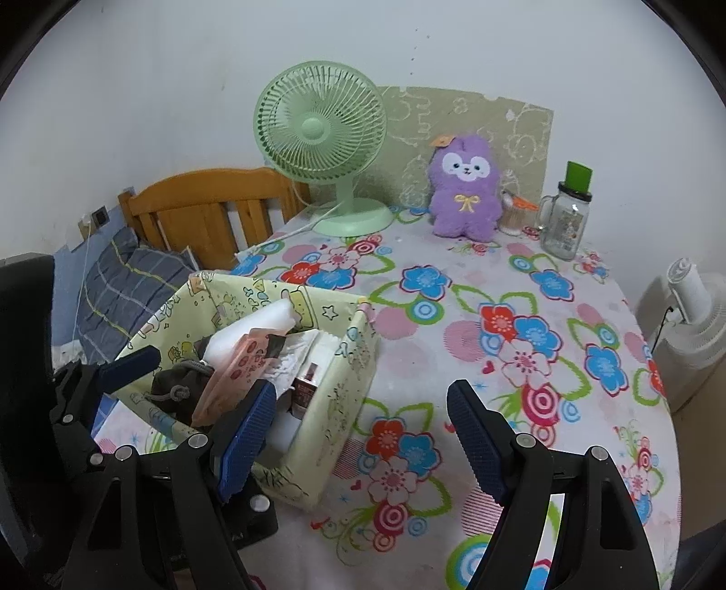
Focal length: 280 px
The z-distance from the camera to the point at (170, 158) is 67.5 centimetres.
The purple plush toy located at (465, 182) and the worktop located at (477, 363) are 33.4 centimetres apart.
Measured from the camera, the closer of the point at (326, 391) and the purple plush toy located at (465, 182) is the point at (326, 391).
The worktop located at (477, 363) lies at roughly 27.8 centimetres from the camera.
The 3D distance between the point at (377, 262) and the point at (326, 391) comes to 30.7 centimetres.
